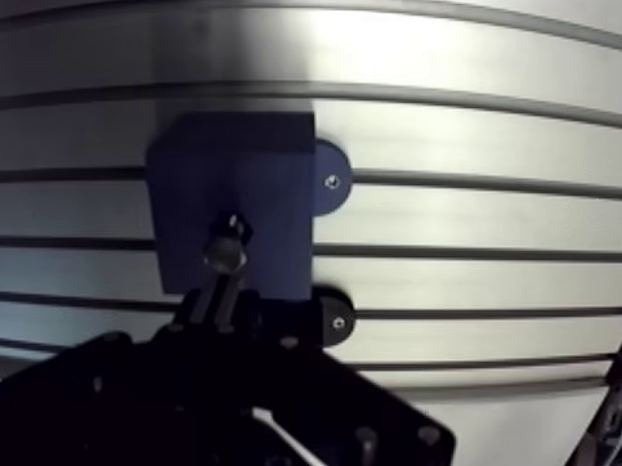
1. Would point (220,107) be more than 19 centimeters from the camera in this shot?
Yes
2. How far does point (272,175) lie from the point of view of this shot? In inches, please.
Looks like 8.2 inches.
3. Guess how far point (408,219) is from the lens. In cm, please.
I'd say 29.6 centimeters.
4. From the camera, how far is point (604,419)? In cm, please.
Roughly 38.3 centimeters from the viewpoint.
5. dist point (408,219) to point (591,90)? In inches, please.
About 5.6 inches, straight-line.
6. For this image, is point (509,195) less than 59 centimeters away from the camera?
Yes
